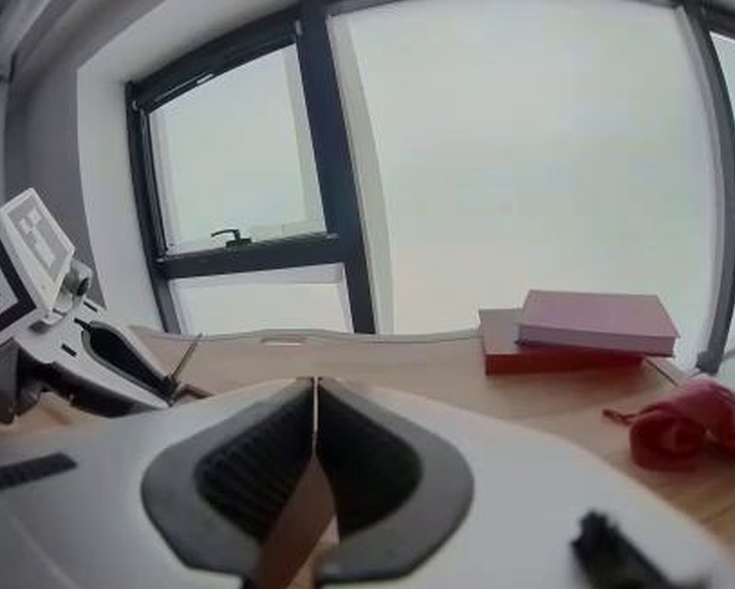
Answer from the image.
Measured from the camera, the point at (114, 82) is 647 millimeters away.
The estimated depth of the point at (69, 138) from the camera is 562 millimeters.
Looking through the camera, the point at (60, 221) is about 685 millimeters away.
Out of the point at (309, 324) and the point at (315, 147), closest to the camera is the point at (315, 147).
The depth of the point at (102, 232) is 731 millimeters.
